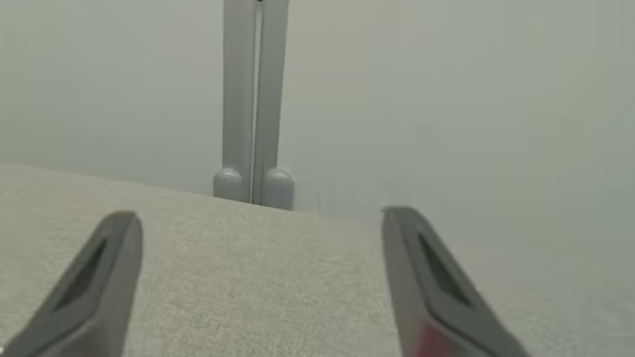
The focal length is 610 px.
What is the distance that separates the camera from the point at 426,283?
0.09 metres

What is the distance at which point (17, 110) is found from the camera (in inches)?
31.48

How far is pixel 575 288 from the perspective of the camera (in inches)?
16.16

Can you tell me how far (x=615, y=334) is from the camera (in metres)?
0.37

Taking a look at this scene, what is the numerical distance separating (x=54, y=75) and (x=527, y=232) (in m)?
0.62

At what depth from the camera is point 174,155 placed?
0.79m

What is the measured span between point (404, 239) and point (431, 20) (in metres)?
0.61

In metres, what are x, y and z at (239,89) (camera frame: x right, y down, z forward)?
(-0.097, -0.108, 0.738)

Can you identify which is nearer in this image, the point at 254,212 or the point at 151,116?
the point at 254,212

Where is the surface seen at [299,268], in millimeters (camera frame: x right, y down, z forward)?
(-12, 57, 382)

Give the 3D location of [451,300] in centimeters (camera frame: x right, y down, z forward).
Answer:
(1.8, 1.7, 8.9)

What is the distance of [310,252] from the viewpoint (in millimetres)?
403

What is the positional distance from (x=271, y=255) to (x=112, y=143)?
0.49m

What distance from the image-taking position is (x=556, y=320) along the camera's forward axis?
36.9 centimetres

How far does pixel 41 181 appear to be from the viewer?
1.502 ft

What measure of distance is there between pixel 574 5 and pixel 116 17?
50.4 centimetres

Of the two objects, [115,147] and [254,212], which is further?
[115,147]

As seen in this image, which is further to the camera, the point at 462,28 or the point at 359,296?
the point at 462,28

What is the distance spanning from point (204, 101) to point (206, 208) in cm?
33.2

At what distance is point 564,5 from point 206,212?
43.3cm

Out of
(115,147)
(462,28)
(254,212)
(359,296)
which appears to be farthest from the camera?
(115,147)

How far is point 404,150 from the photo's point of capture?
0.75m

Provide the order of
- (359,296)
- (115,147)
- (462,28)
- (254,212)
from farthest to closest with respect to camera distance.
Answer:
(115,147)
(462,28)
(254,212)
(359,296)
